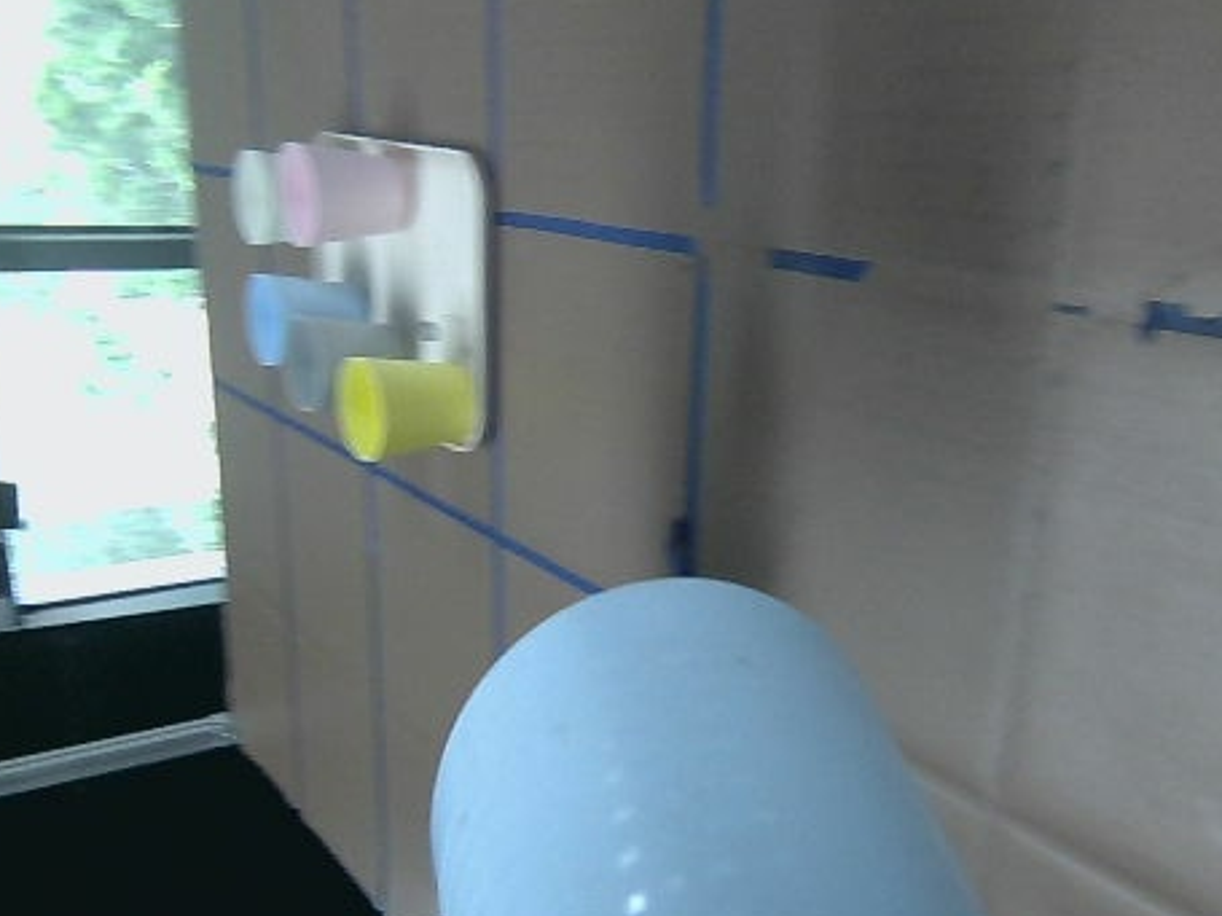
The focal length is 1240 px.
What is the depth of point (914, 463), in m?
0.608
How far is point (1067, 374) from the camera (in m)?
0.529
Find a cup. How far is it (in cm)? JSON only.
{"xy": [342, 192], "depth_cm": 88.7}
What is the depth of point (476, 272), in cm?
87.5
